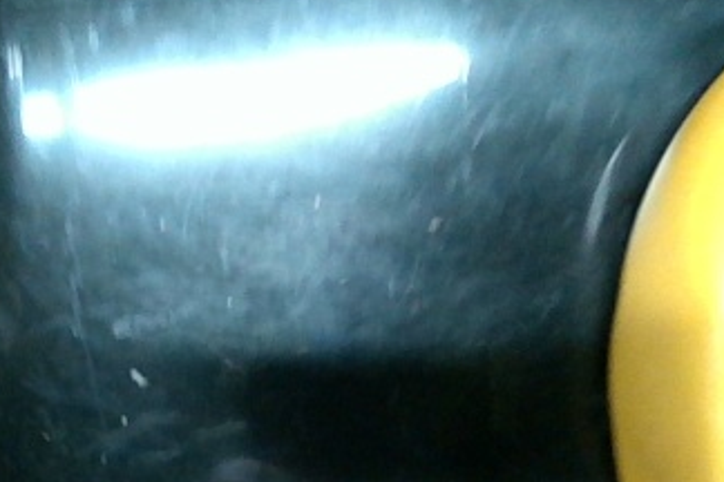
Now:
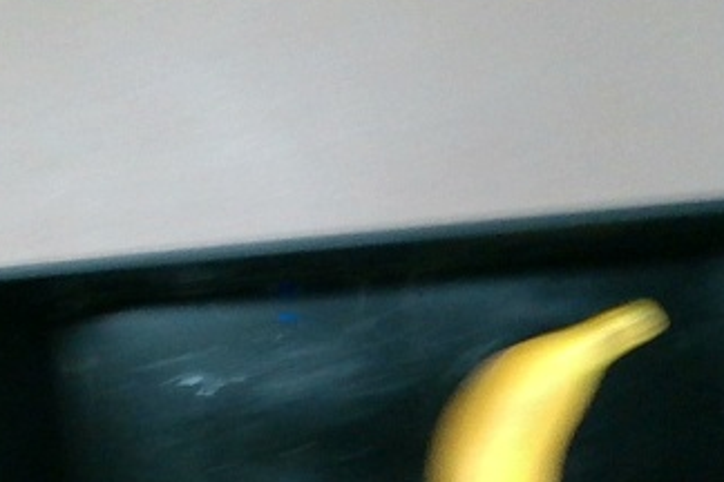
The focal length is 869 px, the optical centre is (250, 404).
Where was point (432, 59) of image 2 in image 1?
out of view
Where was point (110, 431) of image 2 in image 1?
out of view
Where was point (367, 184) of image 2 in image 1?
out of view
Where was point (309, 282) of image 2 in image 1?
out of view
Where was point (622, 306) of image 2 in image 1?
out of view
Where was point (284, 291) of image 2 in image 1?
out of view
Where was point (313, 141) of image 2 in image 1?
out of view
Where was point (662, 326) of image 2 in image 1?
out of view
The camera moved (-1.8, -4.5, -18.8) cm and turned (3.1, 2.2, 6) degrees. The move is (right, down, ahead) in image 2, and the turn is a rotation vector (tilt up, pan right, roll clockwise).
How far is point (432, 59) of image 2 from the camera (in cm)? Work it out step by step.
Match in image 1: out of view, so can't triangulate
Depth by eye ≈ 33.3 cm
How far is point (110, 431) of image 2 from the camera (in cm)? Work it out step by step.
Match in image 1: out of view, so can't triangulate
Depth by eye ≈ 36.0 cm
